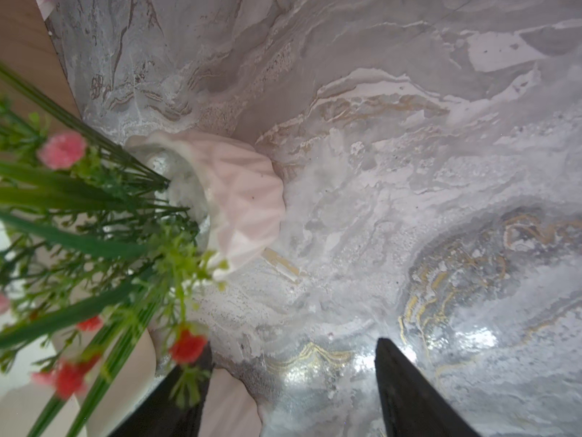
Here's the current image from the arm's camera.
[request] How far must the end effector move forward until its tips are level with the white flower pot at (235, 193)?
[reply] 0.058 m
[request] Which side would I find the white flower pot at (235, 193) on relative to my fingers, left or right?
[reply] left
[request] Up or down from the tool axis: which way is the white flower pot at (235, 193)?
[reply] up
